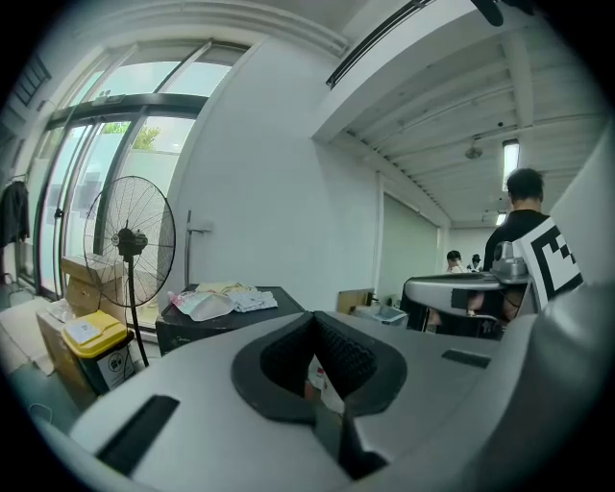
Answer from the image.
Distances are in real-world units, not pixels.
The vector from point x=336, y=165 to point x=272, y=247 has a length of one hundred twenty centimetres.
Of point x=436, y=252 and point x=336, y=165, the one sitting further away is point x=436, y=252.
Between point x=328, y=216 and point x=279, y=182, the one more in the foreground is point x=279, y=182.
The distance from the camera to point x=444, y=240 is three hundred seventy-one centimetres.
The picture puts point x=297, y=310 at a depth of sixty-three centimetres.
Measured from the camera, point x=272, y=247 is one hundred twenty-four centimetres away.
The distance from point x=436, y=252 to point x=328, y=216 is four hundred sixty-one centimetres.
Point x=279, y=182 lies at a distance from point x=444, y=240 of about five hundred twenty-nine centimetres.
